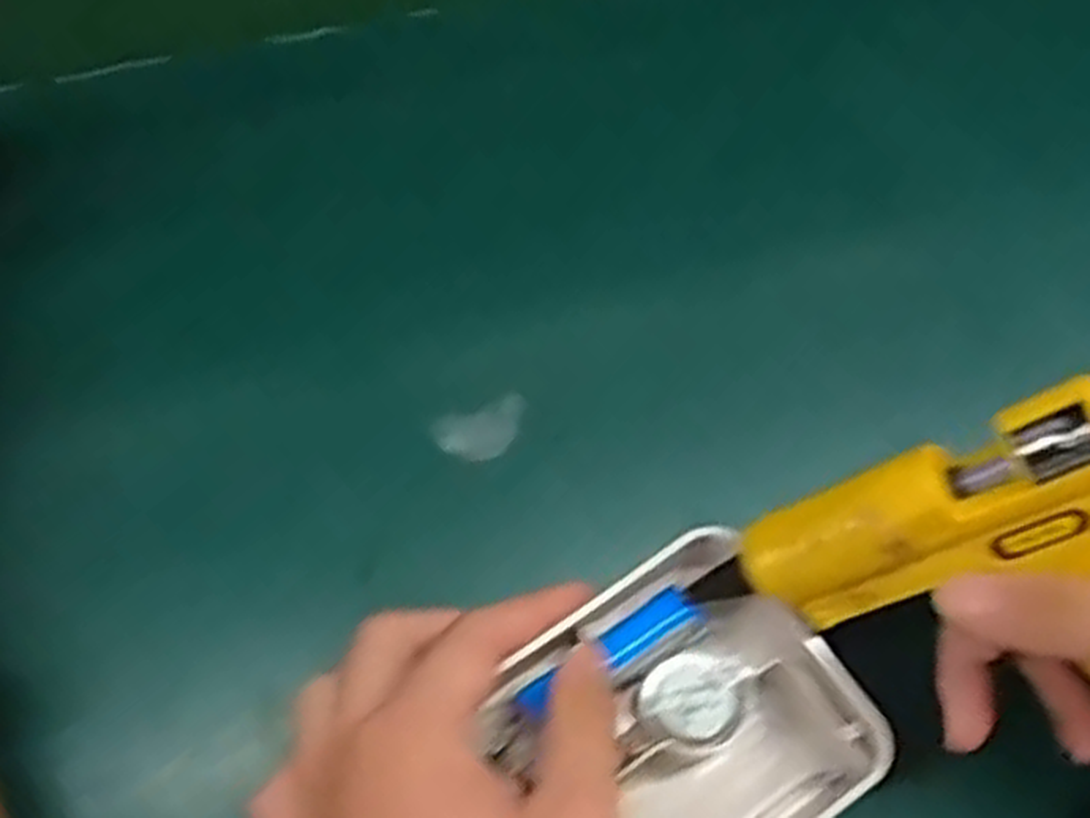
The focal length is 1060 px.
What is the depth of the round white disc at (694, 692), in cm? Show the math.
Edge pixels: (635, 699), (741, 699)
Physical size ≈ 3.5 cm
Size in pixels = 741 − 635 = 106 px
Depth = focal length × physical size ÷ size in pixels = 1060 × 3.5 ÷ 106 = 35.0 cm
